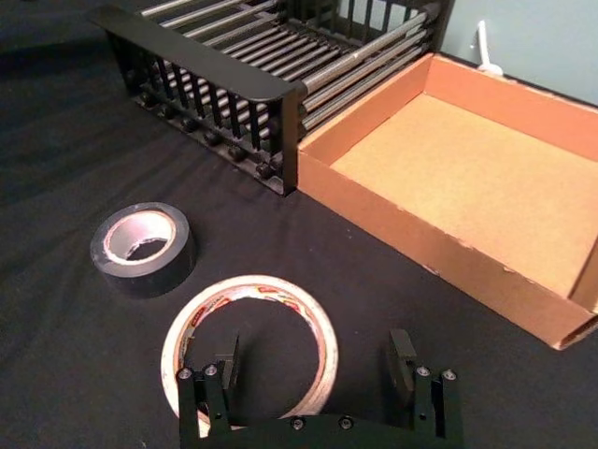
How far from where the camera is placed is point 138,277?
21.0cm

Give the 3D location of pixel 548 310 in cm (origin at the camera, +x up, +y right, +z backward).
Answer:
(-4.3, 13.2, -19.5)

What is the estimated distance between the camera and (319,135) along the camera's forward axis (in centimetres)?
26.9

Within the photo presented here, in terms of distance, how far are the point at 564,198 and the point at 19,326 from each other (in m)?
0.38

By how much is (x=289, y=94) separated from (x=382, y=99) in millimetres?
130

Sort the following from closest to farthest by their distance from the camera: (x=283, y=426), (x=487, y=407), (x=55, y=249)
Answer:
(x=283, y=426)
(x=487, y=407)
(x=55, y=249)

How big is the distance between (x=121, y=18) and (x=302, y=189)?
0.20 metres

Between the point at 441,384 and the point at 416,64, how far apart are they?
294 mm

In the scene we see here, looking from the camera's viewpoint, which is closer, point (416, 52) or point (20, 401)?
point (20, 401)

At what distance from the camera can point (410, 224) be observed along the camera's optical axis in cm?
22.7

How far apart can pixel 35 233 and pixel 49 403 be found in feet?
0.42

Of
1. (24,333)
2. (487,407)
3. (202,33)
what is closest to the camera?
(487,407)

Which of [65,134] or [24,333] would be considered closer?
[24,333]

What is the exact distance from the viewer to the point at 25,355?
0.20 m

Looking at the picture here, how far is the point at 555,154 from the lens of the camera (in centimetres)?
31.7

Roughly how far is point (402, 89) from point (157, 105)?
236 mm

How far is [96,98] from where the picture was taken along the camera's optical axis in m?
0.38

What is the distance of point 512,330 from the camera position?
213mm

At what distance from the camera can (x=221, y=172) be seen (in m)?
0.30

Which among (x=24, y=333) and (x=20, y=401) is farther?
(x=24, y=333)

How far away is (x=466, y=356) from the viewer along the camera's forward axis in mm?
203

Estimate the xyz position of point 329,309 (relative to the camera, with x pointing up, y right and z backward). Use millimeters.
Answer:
(-48, 17, -222)

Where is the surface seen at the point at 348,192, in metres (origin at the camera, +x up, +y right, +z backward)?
(0.026, 0.032, -0.251)
